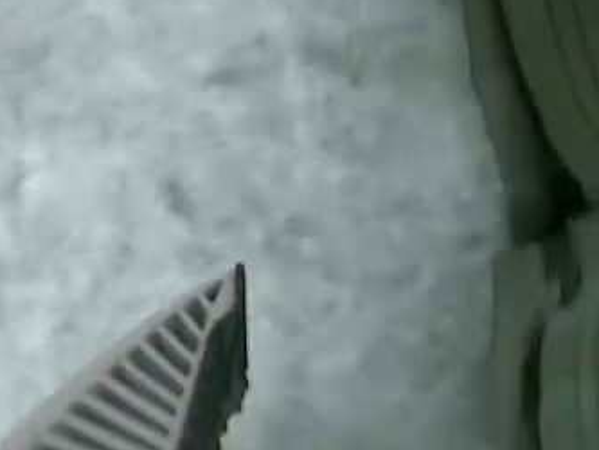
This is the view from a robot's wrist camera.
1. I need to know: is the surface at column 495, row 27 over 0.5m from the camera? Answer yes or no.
No.
